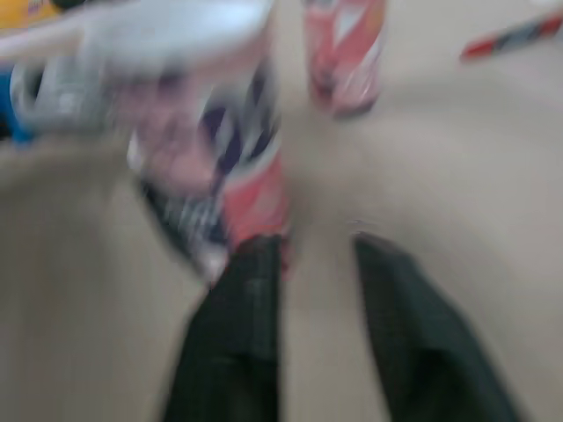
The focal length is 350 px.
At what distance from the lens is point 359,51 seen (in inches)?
10.73

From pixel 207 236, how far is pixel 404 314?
0.113 metres

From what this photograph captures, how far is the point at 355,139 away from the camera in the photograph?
29.2 centimetres

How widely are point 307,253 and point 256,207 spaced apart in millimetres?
68

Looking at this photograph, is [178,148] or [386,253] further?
[178,148]

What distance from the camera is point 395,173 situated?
259mm

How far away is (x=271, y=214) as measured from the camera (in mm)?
169

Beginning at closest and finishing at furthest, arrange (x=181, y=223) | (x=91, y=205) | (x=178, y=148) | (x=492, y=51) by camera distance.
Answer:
(x=178, y=148) < (x=181, y=223) < (x=91, y=205) < (x=492, y=51)

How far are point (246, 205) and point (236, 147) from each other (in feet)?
0.101

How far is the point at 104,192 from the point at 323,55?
213 mm

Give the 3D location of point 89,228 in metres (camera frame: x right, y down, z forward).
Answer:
(-0.144, 0.012, 0.254)

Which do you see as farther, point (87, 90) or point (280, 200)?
point (87, 90)

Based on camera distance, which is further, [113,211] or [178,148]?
[113,211]

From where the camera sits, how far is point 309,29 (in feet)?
0.930

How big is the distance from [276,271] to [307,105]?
0.283 meters

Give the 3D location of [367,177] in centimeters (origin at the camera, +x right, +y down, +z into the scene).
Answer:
(6.4, -2.7, 26.0)

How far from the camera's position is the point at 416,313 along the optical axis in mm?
64

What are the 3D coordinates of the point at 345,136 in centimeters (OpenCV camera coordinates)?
(5.4, -6.5, 29.6)

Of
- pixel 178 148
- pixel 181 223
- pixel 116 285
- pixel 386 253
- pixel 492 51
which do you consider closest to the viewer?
pixel 386 253

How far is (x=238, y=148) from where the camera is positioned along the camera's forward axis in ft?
0.437

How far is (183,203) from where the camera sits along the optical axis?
149 mm

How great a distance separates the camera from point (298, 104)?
0.336 metres
